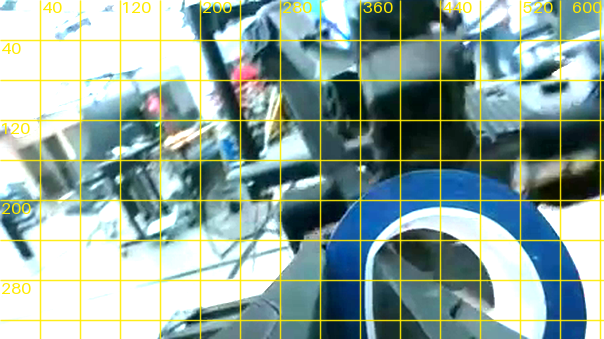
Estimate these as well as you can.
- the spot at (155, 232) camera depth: 4.2 meters.
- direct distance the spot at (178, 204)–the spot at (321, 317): 4.2 meters.
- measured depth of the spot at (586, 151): 0.2 meters.
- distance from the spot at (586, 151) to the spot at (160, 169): 4.2 meters.
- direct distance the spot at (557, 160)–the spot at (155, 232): 4.3 meters.
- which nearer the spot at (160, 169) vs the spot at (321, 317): The spot at (321, 317).
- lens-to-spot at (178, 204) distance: 4.1 meters.
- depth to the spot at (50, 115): 4.5 meters.
